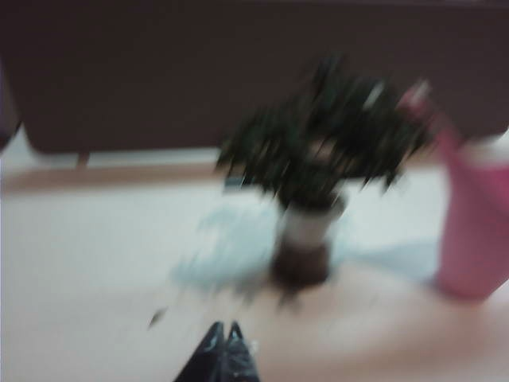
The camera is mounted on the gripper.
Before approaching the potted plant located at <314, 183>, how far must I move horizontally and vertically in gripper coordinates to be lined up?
right: 6.9 cm, down: 11.8 cm
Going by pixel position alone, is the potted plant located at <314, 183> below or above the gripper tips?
above
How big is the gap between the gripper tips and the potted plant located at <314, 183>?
34.1 cm
